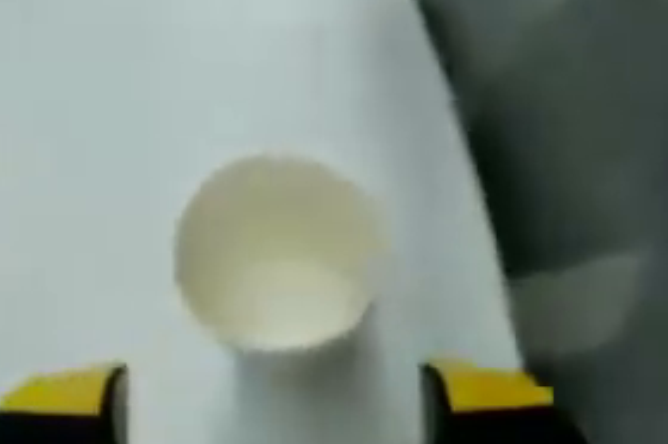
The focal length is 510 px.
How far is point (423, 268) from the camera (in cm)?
25.3
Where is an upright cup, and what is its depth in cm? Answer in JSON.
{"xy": [277, 259], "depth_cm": 16.0}
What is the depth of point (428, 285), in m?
0.248
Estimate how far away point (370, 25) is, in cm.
34.8
